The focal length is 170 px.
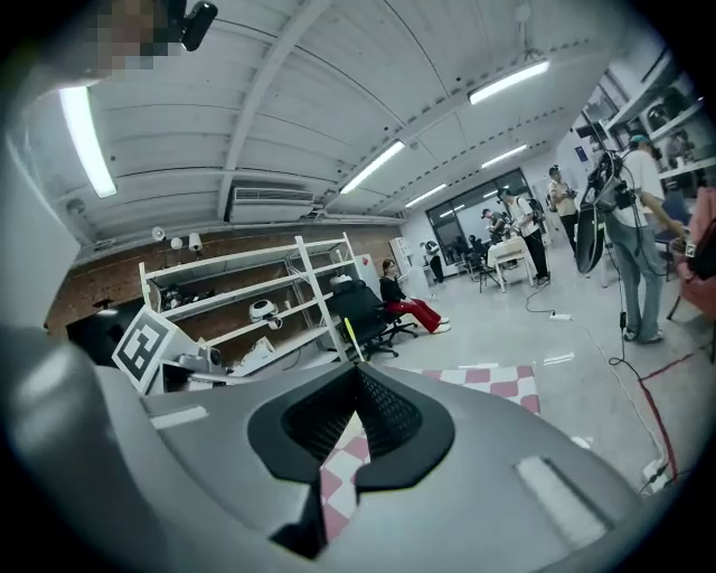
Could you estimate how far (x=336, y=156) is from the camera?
6.992 feet

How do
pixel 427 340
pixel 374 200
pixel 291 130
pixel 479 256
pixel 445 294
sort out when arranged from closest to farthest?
pixel 291 130 → pixel 427 340 → pixel 479 256 → pixel 445 294 → pixel 374 200

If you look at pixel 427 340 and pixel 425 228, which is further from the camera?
pixel 425 228

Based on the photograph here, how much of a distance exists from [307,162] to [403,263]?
12.738 ft

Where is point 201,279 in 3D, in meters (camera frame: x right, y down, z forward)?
(-2.121, 0.000, 1.783)

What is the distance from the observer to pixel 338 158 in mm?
2198

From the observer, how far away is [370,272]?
10.907 ft

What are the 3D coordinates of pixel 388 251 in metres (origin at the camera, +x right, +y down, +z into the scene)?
(0.905, -0.864, 5.099)

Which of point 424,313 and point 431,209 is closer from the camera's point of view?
point 424,313

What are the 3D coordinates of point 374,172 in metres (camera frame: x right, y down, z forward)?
(0.285, -2.043, 2.919)

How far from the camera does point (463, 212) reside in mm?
4646

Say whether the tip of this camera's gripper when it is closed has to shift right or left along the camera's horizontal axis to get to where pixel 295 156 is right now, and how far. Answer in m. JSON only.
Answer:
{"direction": "left", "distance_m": 0.828}

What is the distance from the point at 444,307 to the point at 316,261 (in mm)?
2635

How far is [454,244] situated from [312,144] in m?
4.910

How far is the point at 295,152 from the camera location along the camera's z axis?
1790 millimetres

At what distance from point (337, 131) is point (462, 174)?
409.9 centimetres

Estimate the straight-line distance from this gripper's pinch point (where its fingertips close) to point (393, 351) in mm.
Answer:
2084

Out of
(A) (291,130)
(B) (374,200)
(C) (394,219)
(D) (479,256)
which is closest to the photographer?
(A) (291,130)

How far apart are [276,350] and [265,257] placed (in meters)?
1.273

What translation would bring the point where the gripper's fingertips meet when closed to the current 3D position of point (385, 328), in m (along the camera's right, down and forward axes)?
(0.325, 0.549, 1.891)

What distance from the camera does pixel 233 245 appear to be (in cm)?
220.7

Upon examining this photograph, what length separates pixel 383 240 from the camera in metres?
5.059

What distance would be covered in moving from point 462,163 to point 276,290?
455.7 centimetres

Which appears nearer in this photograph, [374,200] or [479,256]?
[479,256]

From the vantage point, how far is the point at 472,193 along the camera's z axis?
434.1 centimetres

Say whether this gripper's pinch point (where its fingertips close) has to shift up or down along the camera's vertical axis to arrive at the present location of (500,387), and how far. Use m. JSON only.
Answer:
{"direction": "down", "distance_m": 0.269}

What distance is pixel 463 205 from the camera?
4604mm
